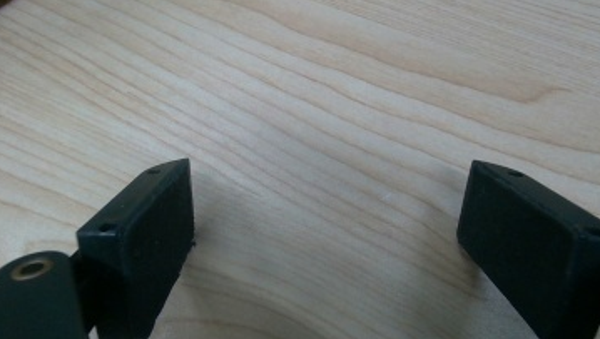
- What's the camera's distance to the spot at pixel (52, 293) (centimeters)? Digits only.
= 5.4
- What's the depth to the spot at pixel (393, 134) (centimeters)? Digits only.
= 12.3
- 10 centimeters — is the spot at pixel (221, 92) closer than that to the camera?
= no
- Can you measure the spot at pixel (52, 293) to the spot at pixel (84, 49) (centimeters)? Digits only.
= 11.6
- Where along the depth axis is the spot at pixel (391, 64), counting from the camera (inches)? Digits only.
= 5.4
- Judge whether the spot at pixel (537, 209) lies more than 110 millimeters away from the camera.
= no
